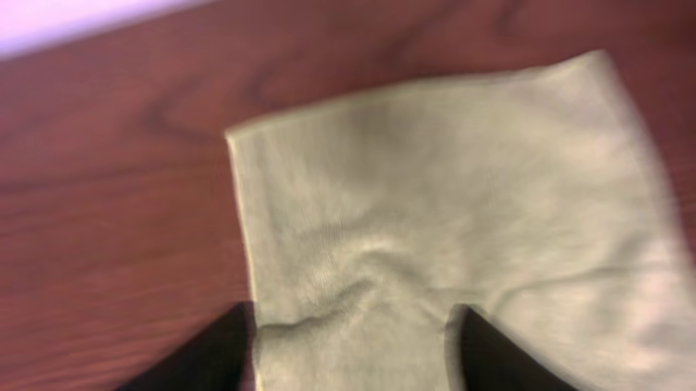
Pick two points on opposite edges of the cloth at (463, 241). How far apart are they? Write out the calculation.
Real size ≈ 30.0 cm
Endpoints: (249, 266), (672, 217)
Size in pixels = sqrt((672 - 249)^2 + (266 - 217)^2) = 426 px
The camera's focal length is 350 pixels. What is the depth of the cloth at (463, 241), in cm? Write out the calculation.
Depth = focal length * real size / size in pixels = 350 * 30.0 / 426 = 24.6 cm
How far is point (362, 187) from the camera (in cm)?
26.3
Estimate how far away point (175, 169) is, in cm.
27.7
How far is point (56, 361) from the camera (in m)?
0.261
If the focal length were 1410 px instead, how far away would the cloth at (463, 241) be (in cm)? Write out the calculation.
Depth = focal length * real size / size in pixels = 1410 * 30.0 / 426 = 99.3 cm
